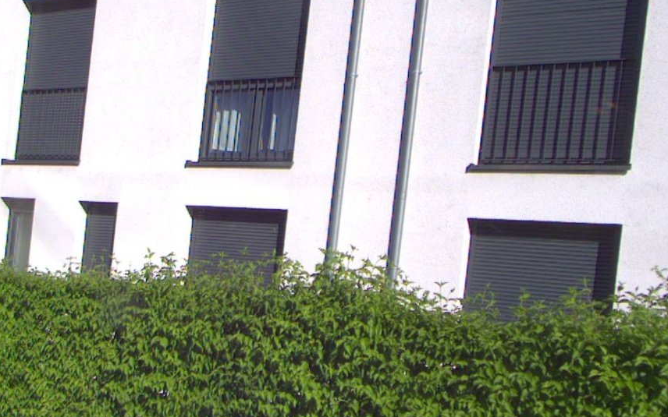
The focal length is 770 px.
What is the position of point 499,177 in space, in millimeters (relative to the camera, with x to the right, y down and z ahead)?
(1656, -276, 8340)

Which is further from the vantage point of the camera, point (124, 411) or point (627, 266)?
point (627, 266)

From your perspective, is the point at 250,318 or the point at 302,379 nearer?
the point at 302,379

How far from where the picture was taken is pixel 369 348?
4.76m

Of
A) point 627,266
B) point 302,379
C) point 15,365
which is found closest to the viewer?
point 302,379

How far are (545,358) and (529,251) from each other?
13.0ft

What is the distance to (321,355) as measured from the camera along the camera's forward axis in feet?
16.1

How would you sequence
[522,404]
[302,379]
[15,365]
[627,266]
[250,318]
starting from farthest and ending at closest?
[627,266], [15,365], [250,318], [302,379], [522,404]

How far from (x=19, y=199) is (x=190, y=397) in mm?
6662

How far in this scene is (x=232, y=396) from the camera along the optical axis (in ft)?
16.9

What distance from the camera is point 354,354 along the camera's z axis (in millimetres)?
4757

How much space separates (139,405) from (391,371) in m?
1.99

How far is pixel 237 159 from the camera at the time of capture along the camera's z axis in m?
9.74

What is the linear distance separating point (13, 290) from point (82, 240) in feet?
14.6

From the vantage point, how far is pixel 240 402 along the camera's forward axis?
514 cm

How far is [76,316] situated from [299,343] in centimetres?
195

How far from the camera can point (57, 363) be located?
5.80 metres

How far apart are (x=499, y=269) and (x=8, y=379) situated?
198 inches

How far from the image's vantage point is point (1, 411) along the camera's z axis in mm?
6129

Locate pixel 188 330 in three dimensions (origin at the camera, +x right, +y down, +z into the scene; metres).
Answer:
(-1.01, 0.81, 5.25)

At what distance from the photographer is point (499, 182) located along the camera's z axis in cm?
831

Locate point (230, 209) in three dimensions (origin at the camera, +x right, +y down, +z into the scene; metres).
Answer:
(-1.27, 0.01, 9.43)

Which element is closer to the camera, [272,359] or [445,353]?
[445,353]
